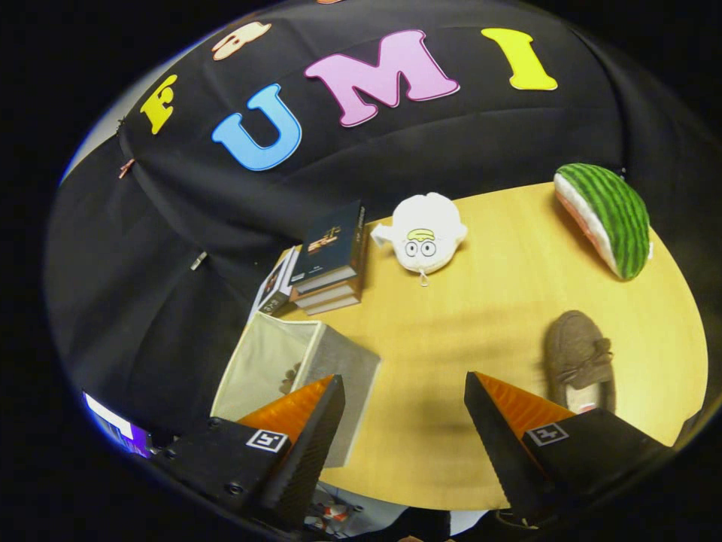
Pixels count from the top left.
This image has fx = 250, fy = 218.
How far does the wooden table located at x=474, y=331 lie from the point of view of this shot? Somewhere near 0.365 m.
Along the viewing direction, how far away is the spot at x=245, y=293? That's 1.269 m.
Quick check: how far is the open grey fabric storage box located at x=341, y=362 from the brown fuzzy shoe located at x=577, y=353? Estimated: 0.329 m.
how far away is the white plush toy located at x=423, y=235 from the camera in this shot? About 0.461 m from the camera.
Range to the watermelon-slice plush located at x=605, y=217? Approximately 0.234 m.
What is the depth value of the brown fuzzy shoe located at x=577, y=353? Somewhere near 0.198 m.
